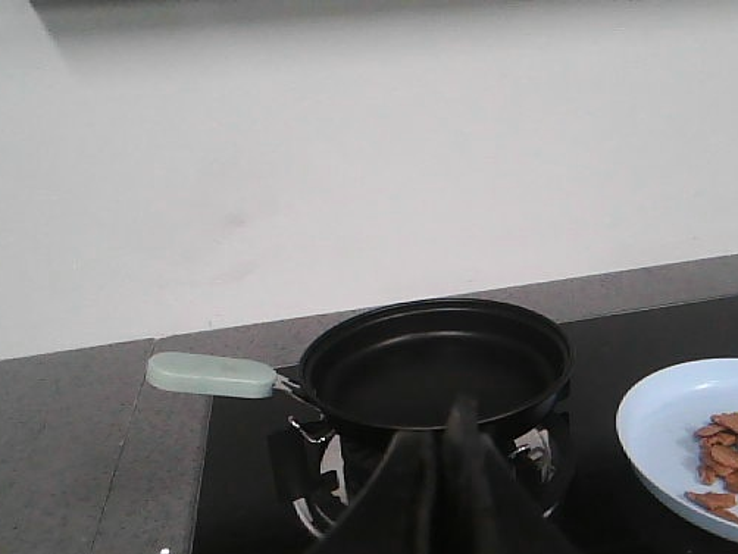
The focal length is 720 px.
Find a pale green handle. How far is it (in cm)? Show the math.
Pixel: (188, 373)
Edges: (147, 368), (275, 382)
Apparent span = sqrt((275 - 147)^2 + (382 - 368)^2) = 129 px
True span ≈ 6.4 cm
Distance = focal length * true span / apparent span = 720 * 6.4 / 129 = 35.7 cm
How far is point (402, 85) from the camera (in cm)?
63.0
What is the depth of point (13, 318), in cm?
64.4
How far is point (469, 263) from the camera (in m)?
0.724
